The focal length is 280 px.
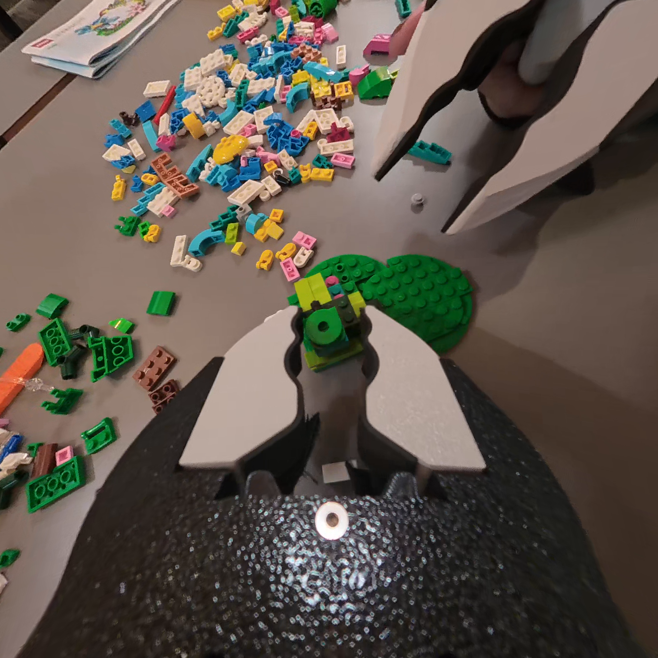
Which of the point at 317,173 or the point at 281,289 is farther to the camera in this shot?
the point at 317,173

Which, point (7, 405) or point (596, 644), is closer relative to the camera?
point (596, 644)

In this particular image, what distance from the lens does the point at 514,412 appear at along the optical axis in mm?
133

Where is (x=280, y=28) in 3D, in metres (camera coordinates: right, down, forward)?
(-0.047, -0.288, 0.265)

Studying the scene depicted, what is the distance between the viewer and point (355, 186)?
7.68 inches

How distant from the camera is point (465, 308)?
149mm

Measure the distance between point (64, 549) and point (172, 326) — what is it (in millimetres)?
130

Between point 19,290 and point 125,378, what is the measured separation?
13.5cm

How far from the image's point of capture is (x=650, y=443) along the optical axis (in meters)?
0.120

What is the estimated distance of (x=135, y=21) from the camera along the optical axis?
0.317 meters

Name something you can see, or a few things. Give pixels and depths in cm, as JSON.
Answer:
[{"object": "instruction booklet", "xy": [96, 35], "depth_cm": 31.6}]

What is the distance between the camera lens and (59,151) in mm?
268

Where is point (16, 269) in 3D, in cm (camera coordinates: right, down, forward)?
(-25.3, -4.8, 22.4)

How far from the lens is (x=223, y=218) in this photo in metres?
0.200

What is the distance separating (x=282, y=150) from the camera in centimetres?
20.8

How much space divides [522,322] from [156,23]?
0.491m

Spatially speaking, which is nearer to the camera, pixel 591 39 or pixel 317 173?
pixel 591 39

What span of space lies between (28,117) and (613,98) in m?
0.495
